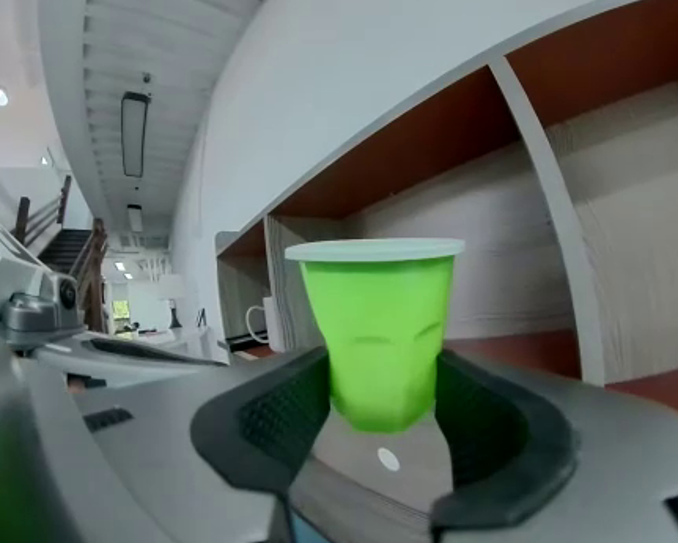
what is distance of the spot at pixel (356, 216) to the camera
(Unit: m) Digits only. 0.374
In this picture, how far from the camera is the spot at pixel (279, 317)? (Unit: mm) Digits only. 308
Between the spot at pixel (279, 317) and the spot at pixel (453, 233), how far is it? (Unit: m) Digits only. 0.239
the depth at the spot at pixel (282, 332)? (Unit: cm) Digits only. 30.7
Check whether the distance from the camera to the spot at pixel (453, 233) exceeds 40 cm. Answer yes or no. no
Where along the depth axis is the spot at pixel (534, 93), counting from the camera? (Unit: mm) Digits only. 108
